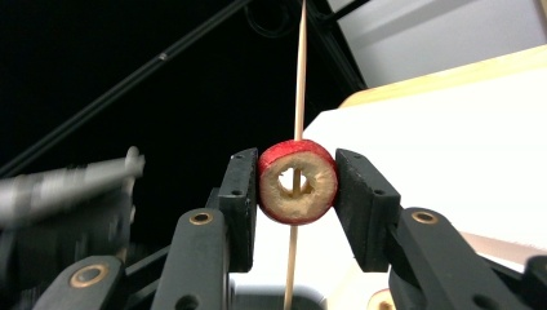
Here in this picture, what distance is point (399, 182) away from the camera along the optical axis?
30.1cm

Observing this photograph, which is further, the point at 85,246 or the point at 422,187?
the point at 422,187

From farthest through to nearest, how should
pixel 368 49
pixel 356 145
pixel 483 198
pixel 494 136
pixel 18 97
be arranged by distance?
1. pixel 368 49
2. pixel 18 97
3. pixel 356 145
4. pixel 494 136
5. pixel 483 198

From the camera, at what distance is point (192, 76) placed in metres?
1.231

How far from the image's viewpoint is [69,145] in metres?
1.031

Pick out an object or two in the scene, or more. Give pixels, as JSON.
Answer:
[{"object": "skewer", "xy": [299, 63]}, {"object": "red fruit ring", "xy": [323, 177]}]

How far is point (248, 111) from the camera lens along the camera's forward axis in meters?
1.356

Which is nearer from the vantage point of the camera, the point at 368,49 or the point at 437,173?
the point at 437,173

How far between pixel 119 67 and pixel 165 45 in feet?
0.681

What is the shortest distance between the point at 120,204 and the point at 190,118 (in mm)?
1142

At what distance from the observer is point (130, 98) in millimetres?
1116

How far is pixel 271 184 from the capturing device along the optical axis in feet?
0.294

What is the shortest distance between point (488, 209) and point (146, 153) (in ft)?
3.826

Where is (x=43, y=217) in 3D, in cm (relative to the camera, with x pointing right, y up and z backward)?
(-9.5, -2.6, -11.5)

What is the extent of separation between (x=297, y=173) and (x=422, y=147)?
282 mm

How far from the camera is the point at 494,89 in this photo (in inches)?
12.62

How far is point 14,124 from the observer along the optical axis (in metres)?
0.969

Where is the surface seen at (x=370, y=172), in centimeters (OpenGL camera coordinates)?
(2.8, -0.5, -8.1)
